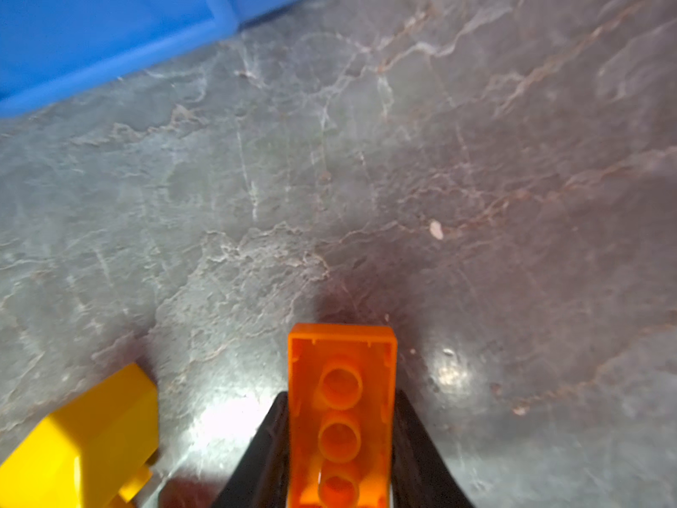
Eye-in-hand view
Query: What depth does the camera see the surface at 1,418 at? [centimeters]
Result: 11.5 cm.
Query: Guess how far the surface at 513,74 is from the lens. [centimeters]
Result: 9.0 cm.
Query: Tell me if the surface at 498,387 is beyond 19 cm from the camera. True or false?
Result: False.
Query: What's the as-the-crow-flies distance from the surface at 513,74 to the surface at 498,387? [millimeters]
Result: 97 mm.
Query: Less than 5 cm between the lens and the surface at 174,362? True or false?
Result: False.
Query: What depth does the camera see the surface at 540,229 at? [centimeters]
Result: 9.4 cm.
